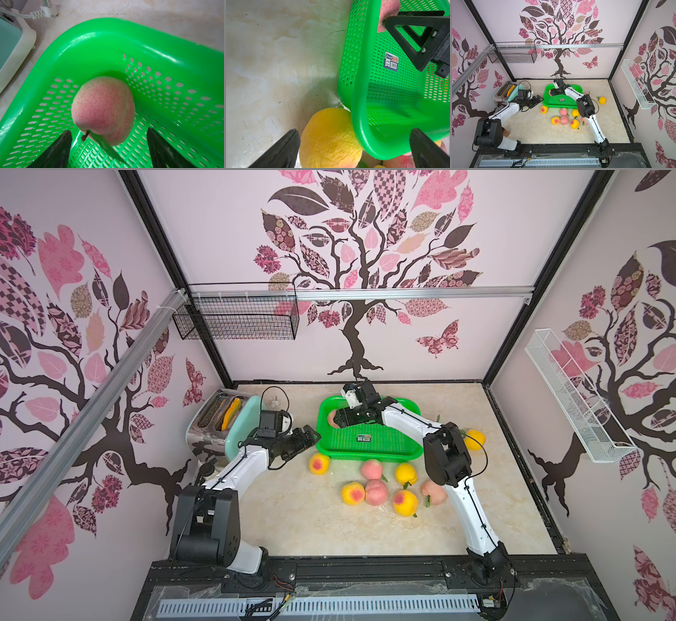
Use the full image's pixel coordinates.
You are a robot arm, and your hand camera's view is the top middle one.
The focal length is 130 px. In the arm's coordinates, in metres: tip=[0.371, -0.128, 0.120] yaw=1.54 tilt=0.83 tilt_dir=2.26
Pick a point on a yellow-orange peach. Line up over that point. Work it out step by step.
Yellow-orange peach: pixel (329, 144)
Spot straight below the gripper: (304, 106)
Offset right in the picture ≈ 0.004 m
Offset up in the picture ≈ -0.024 m
Picture right, in the arm's axes = (cos(yaw), sin(yaw)) = (cos(1.54), sin(1.54)) = (0.031, 1.000)
Picture up, in the arm's axes = (-sin(yaw), cos(yaw)) = (-1.000, 0.031)
Move = offset right × picture right + offset up × picture up = 0.004 × (0.031, 1.000) + (-0.024) × (-1.000, 0.031) = (0.024, 0.003) m
Target = tip + move = (0.371, -0.128) + (0.024, 0.003) = (0.395, -0.125) m
Distance to move = √(0.024² + 0.003²) = 0.024 m
Already lined up (within 0.02 m)? 0.024 ≥ 0.02, so no
